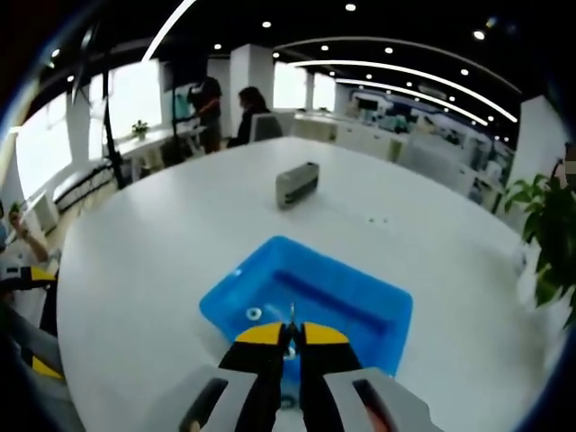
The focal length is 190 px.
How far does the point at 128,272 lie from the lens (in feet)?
0.698

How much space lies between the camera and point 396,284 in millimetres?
229

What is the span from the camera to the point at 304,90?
466.9 cm

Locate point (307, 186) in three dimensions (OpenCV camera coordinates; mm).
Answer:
(35, -89, 385)

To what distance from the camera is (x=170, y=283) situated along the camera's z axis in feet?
0.692

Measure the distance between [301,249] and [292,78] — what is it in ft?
19.284

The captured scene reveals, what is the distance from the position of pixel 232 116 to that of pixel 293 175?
428.7cm

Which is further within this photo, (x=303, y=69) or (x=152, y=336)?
(x=303, y=69)

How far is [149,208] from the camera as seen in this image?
359mm

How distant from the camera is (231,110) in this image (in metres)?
3.514

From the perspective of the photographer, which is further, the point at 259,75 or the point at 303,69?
the point at 303,69

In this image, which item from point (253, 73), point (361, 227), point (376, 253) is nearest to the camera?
point (376, 253)

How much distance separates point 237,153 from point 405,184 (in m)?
0.633

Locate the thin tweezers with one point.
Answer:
(292, 309)

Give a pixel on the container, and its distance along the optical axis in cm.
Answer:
(351, 301), 19.6 cm

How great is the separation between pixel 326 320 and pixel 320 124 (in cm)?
362.7

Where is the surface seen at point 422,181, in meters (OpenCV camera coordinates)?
(0.519, -0.192, 0.602)

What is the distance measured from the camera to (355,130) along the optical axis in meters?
2.189

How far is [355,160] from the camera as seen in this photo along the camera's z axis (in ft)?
2.271
